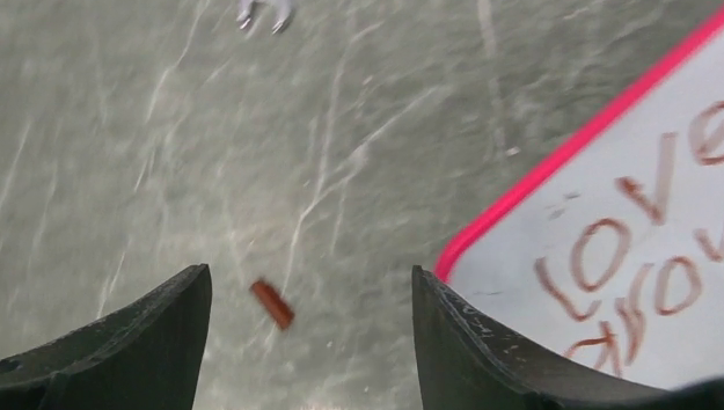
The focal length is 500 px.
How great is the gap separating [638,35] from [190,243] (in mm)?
396

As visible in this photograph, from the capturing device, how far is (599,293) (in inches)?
9.86

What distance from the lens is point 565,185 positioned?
0.218m

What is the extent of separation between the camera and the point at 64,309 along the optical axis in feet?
1.218

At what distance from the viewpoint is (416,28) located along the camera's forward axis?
40.8cm

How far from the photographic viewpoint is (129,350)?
0.087 metres

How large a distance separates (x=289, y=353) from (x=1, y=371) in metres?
0.322

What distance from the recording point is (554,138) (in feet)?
1.333

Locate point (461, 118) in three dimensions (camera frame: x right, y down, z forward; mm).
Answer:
(78, -68, 404)

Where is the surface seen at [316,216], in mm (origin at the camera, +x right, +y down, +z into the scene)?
(-36, 9, 390)

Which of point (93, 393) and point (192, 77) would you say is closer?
point (93, 393)

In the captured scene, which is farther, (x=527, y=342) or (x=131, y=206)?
(x=131, y=206)

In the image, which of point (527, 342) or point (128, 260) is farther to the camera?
point (128, 260)

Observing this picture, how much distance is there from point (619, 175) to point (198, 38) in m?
0.321

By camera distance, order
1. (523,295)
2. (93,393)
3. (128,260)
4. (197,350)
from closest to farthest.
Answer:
(93,393), (197,350), (523,295), (128,260)

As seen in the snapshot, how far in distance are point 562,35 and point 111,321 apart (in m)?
0.414

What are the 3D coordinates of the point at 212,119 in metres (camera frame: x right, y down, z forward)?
(-0.119, -0.067, 0.391)

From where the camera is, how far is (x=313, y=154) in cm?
39.4

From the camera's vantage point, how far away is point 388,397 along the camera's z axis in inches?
15.01

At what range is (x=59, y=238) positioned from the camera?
1.234 ft

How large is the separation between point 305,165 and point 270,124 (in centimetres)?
4.3

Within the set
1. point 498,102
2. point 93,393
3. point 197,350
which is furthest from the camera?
point 498,102

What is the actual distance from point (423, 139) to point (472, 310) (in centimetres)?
30.7
